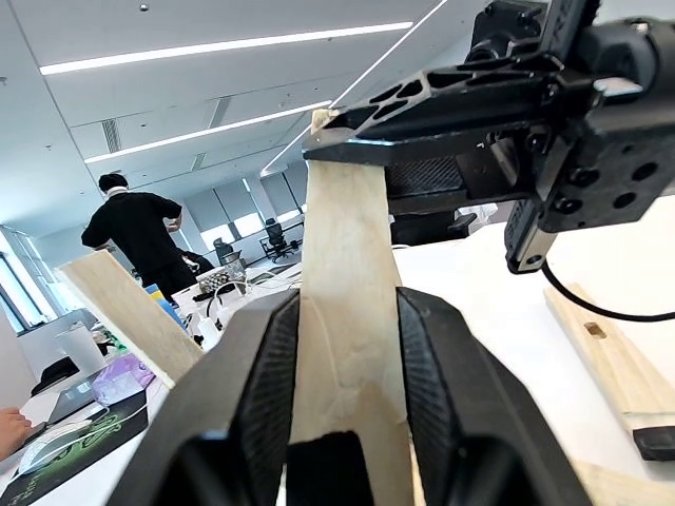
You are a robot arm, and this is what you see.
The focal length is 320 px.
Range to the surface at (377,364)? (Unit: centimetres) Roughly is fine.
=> 9
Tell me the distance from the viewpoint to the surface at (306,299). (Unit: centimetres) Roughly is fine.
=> 9
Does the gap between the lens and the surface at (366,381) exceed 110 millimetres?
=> Nope.
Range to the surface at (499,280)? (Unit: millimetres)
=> 500
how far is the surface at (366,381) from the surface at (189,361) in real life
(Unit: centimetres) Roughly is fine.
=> 10
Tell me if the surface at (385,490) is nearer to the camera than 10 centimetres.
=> Yep.
